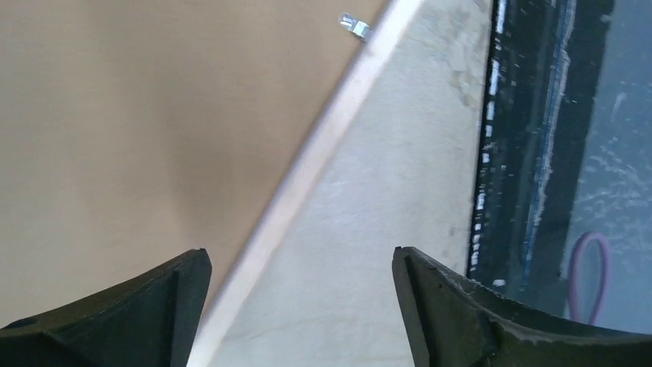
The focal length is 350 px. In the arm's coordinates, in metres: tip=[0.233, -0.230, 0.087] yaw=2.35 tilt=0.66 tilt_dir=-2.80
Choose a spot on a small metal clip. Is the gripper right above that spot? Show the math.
Small metal clip: at (357, 27)
Going straight down, the gripper lands at: (273, 214)
Gap right in the picture: about 0.052 m
Gap up in the picture: about 0.109 m
Picture right, in the arm's axes = (cos(yaw), sin(yaw)) = (cos(2.35), sin(2.35)) = (-0.703, 0.711)
Picture up, in the arm's axes = (-sin(yaw), cos(yaw)) = (-0.711, -0.703)
Move = gap right * picture right + gap up * picture up = 0.052 * (-0.703, 0.711) + 0.109 * (-0.711, -0.703) = (-0.114, -0.040) m
Target = tip + move = (0.233, -0.230) + (-0.114, -0.040) = (0.119, -0.270) m
Length of the move = sqrt((-0.114)^2 + (-0.040)^2) = 0.121 m
Lined up (within 0.02 m)? 0.121 >= 0.02, so no
